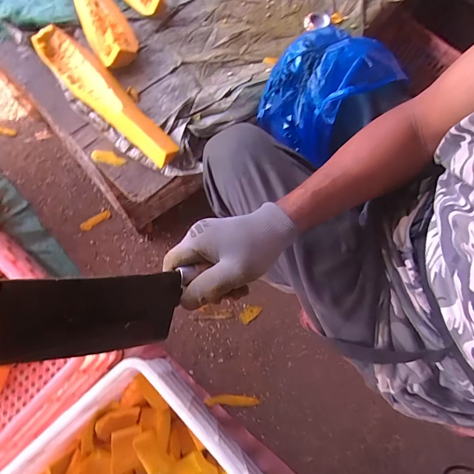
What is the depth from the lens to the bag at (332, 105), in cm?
57.1
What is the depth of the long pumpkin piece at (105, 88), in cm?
61.4
